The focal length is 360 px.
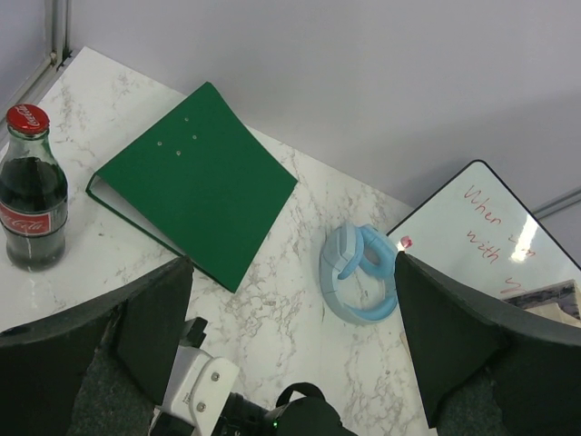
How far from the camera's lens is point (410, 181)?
0.937 metres

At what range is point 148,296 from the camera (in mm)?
108

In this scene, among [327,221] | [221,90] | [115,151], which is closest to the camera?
[115,151]

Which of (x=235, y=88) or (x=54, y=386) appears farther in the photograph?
(x=235, y=88)

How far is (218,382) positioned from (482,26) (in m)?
0.681

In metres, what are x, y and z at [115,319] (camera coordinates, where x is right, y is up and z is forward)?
(-0.046, -0.025, 0.090)

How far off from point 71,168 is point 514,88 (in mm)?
820

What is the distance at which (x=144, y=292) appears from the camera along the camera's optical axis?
0.106 metres

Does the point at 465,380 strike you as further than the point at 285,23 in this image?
No

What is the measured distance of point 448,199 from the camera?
0.827m

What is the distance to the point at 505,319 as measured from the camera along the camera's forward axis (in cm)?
7.8

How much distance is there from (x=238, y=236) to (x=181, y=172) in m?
0.151

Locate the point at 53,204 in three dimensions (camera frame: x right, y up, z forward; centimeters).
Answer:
(-24.9, 1.5, 36.1)

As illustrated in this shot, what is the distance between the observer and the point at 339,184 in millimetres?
899

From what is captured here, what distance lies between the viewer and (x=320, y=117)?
79.0 cm

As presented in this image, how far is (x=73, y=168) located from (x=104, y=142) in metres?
0.077

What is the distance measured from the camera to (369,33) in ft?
2.056

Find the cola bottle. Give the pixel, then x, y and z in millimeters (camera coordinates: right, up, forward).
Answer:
(32, 195), at (-254, 23, 339)
